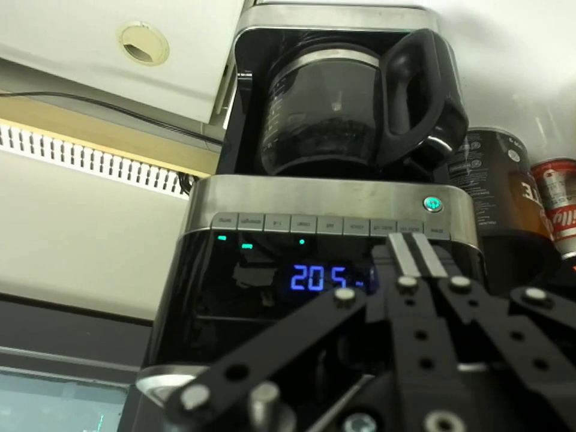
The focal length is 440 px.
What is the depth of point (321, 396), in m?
0.113
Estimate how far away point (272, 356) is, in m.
0.096
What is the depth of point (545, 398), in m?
0.079
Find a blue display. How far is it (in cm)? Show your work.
Position in the image: (311, 276)
Opposite edges: (292, 277), (346, 279)
Size in pixels = √((346 − 292)² + (279 − 277)²) = 54 px
True size ≈ 3.1 cm
Distance from the camera = focal length × true size ÷ size in pixels = 440 × 3.1 ÷ 54 = 25.3 cm
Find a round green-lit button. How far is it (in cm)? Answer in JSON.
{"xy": [431, 204], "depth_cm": 27.1}
